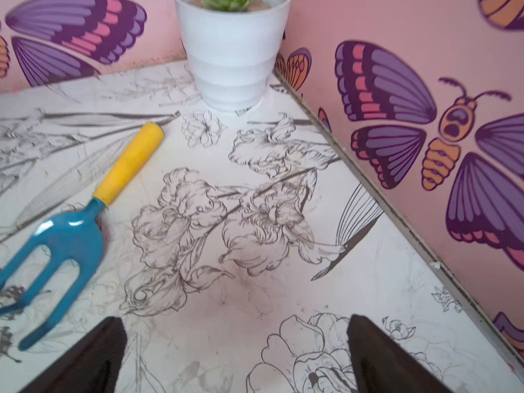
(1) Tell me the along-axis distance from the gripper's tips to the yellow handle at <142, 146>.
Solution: Roughly 19.0 cm.
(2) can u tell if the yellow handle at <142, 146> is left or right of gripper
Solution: Left.
